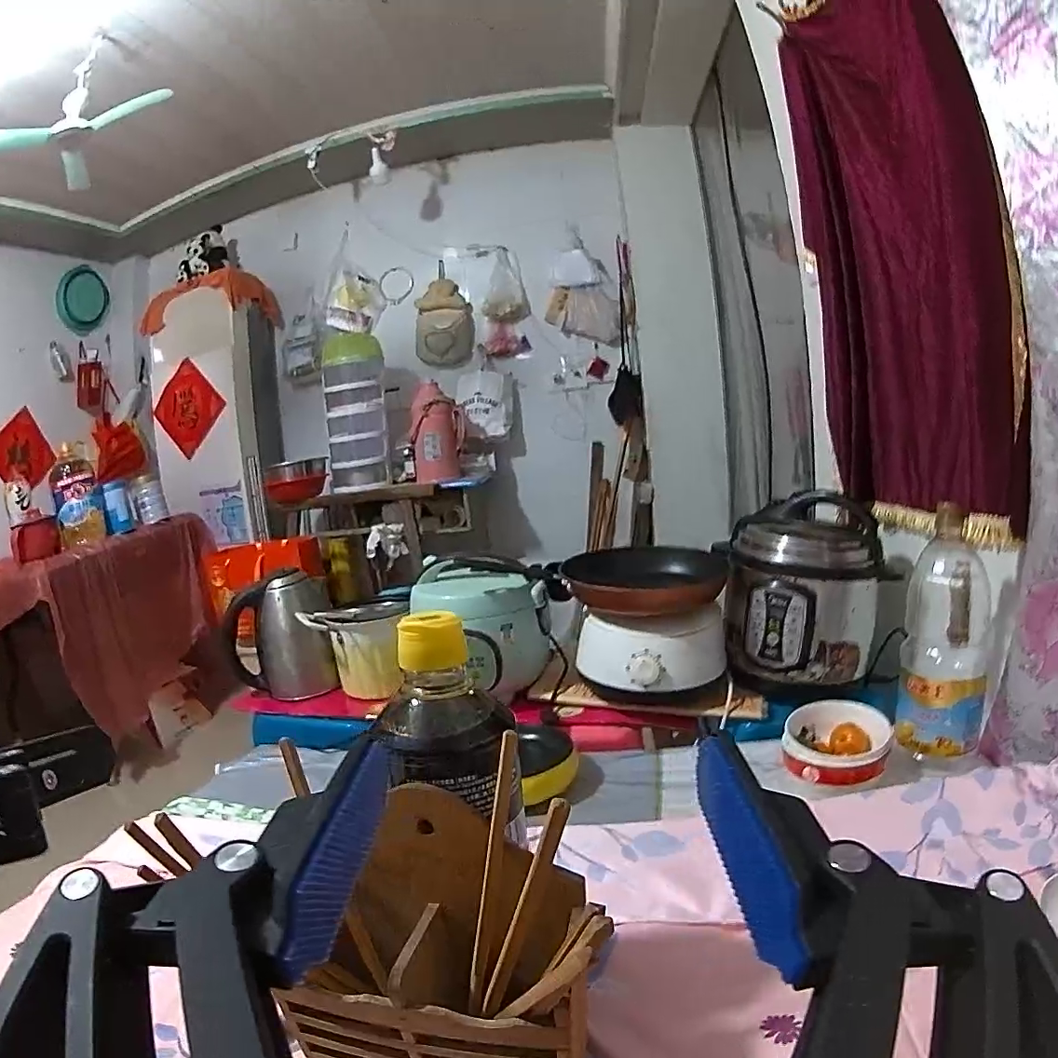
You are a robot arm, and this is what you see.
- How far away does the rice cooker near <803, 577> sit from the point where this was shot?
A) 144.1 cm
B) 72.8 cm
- B)
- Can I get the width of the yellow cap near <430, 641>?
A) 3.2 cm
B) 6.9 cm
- A)
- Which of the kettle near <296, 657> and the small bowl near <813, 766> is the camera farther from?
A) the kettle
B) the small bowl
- A)
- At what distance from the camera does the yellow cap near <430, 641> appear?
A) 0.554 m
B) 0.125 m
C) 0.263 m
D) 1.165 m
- C)
